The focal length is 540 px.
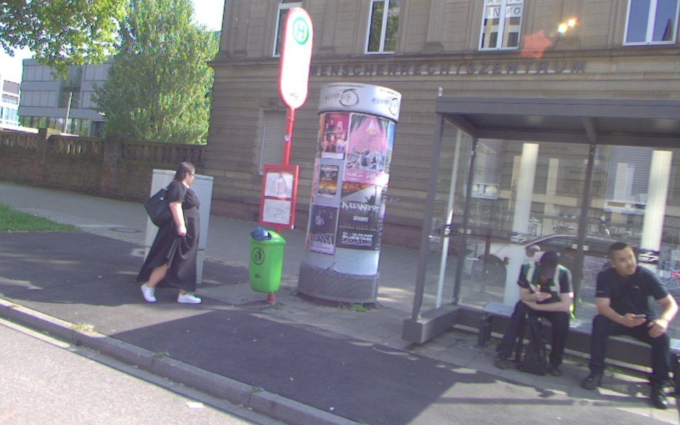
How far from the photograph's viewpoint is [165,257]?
5861mm

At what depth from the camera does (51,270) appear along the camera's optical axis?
7.25 m

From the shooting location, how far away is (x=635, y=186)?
13.4m

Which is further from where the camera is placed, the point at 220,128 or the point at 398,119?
the point at 220,128

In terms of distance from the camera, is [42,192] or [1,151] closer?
[42,192]

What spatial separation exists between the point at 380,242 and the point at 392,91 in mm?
1930

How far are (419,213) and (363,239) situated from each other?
857cm

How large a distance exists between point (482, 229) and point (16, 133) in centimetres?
2201

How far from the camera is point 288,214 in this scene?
6.59 meters

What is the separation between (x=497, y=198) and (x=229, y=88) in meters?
9.75

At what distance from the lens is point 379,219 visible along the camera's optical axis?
7.22 meters

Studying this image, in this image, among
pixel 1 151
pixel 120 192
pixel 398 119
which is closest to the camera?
pixel 398 119

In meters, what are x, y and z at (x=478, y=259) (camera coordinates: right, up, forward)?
(3.65, -1.21, 14.64)

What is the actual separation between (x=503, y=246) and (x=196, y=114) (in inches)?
1143

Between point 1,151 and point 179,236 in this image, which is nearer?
point 179,236

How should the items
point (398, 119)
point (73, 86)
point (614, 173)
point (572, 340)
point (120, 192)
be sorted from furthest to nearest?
1. point (73, 86)
2. point (120, 192)
3. point (614, 173)
4. point (398, 119)
5. point (572, 340)

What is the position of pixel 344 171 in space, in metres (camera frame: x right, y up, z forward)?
(0.06, 0.51, 7.01)

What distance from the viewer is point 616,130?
590cm

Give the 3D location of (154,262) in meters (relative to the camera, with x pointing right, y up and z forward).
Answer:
(-2.06, -0.53, 5.90)

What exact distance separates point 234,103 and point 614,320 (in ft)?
50.8

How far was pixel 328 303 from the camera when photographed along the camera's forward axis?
7054 mm

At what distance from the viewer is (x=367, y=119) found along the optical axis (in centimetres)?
699

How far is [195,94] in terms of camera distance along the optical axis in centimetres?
3731
